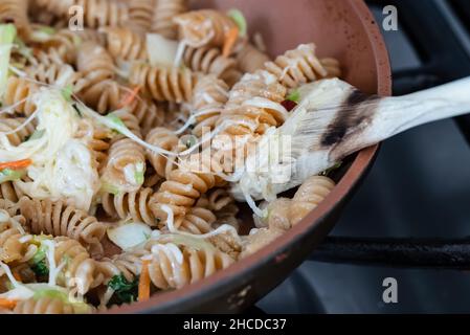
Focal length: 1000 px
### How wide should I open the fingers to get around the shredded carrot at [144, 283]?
0.4 centimeters wide.

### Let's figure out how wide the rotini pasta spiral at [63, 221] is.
My estimate is 1.4 centimeters.

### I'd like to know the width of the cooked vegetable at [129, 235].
About 1.0 centimeters across.

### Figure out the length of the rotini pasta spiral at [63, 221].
Approximately 3.8 centimeters.

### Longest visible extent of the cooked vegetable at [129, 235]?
1.8 centimeters, roughly.

